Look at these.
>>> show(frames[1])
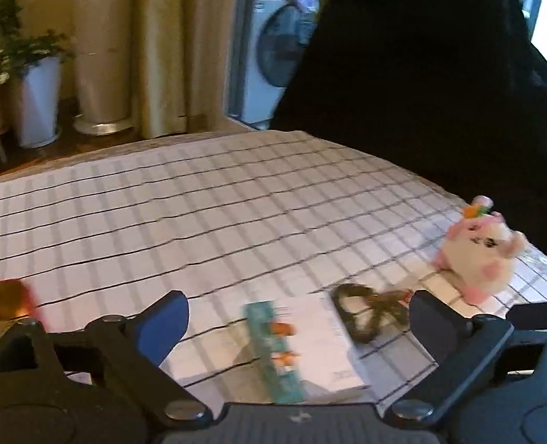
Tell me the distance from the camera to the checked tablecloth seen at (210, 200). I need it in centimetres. 55.3 cm
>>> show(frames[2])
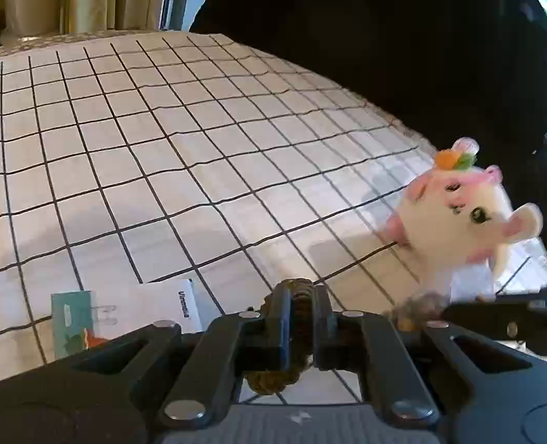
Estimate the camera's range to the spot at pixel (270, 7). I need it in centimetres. 59.4 cm
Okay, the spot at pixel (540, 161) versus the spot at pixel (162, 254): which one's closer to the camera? the spot at pixel (162, 254)
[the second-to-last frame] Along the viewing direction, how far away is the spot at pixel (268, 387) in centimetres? 31.6 cm
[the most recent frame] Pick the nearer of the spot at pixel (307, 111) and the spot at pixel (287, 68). the spot at pixel (307, 111)
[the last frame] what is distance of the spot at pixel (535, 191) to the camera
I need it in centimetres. 56.6 cm
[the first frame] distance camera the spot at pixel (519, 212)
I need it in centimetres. 69.3 cm
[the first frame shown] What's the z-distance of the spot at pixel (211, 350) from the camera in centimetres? 35.4 cm
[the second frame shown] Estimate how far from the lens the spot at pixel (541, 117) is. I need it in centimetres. 55.8 cm
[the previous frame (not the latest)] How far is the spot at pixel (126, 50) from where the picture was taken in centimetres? 155.8 cm
